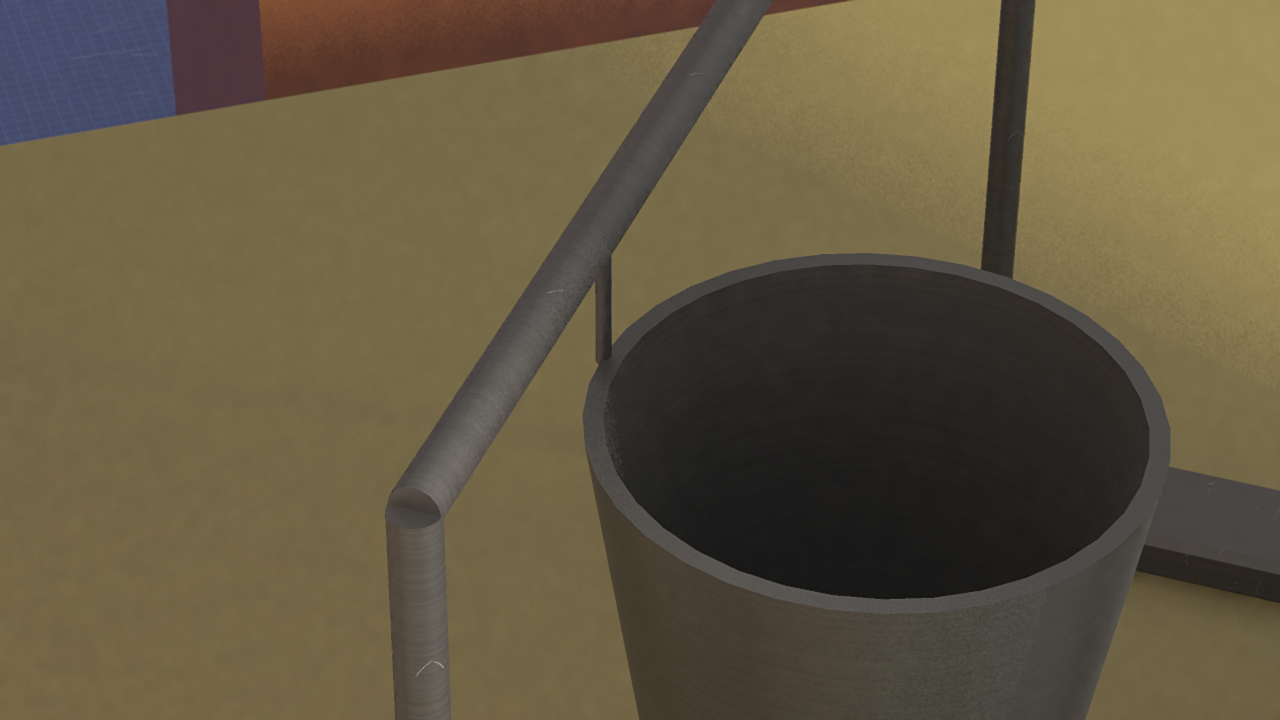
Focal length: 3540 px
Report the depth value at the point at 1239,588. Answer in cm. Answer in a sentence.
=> The camera is 81.9 cm from the point at 1239,588.
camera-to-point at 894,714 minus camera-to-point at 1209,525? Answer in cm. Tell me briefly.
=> Just about -33.5 cm.
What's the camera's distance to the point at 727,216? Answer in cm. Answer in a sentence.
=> The depth is 94.6 cm.
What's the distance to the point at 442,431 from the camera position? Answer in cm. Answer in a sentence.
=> Its depth is about 45.9 cm.
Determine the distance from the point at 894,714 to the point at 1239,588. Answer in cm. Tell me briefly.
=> approx 34.6 cm
